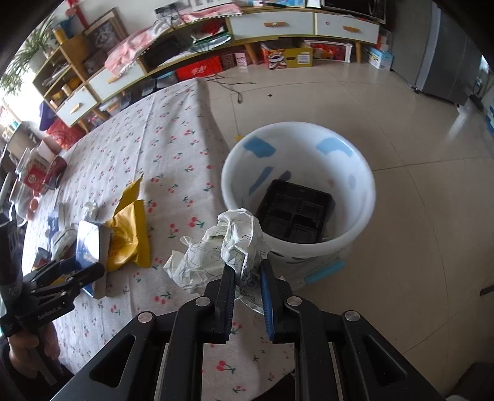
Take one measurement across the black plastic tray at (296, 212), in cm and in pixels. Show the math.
Actual size ≈ 12.3 cm
Edges: (260, 203), (326, 223)
Size in the image = √((326 - 260)² + (223 - 203)²) = 69 px
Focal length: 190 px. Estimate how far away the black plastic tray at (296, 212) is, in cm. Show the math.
Distance = focal length × actual size / size in the image = 190 × 12.3 / 69 = 33.9 cm
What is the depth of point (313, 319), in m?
0.064
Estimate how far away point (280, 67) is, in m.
0.841
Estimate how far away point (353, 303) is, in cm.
40.2
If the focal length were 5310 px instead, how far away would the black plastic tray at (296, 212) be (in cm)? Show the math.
Distance = focal length × actual size / size in the image = 5310 × 12.3 / 69 = 946.6 cm
